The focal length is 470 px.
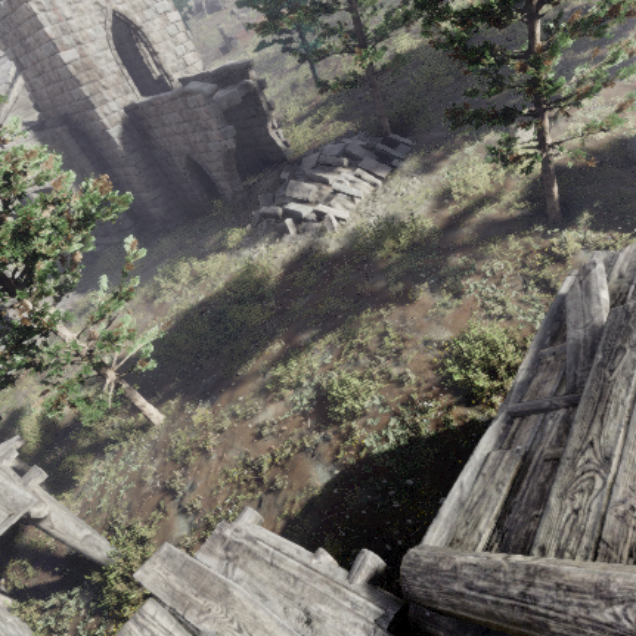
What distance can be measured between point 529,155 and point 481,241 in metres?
2.55

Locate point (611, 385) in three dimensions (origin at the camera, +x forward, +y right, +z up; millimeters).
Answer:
(3529, 2374, -547)

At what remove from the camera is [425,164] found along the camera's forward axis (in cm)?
1668

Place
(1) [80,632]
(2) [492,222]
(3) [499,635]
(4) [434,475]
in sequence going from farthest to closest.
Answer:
(2) [492,222]
(1) [80,632]
(4) [434,475]
(3) [499,635]

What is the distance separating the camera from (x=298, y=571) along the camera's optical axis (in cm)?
437

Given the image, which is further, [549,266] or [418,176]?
[418,176]

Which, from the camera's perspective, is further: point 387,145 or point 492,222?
point 387,145

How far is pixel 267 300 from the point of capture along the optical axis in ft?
50.6

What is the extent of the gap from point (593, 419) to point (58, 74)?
79.6ft

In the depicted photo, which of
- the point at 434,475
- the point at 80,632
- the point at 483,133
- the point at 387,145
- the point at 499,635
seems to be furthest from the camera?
the point at 387,145

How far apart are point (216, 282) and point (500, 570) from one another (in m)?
16.2

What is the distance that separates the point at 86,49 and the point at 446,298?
18.5 metres

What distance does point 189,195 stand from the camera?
76.5ft

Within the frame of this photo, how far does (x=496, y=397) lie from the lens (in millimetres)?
9117

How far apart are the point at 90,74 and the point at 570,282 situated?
21.7 m

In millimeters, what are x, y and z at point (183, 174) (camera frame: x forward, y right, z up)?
(22474, -5871, 6387)

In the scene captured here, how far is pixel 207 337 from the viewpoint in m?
15.8

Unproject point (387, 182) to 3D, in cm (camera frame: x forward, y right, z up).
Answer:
(1698, 256, 484)

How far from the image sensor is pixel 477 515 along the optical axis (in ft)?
12.3

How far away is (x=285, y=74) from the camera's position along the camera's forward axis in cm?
3182

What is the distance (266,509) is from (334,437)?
202 cm

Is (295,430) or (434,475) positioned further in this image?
(295,430)

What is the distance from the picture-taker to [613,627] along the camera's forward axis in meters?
2.03
